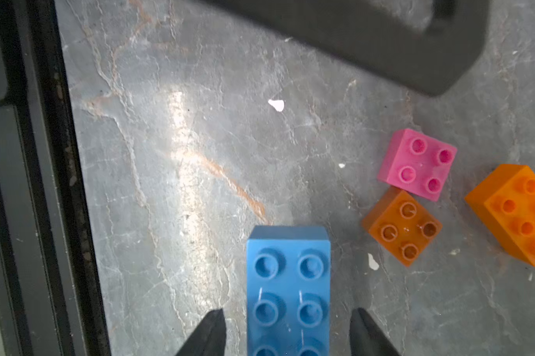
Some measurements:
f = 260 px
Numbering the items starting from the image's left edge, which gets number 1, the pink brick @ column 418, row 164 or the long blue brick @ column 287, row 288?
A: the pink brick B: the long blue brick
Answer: B: the long blue brick
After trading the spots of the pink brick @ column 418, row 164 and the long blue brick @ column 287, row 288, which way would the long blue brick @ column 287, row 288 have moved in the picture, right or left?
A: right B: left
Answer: A: right
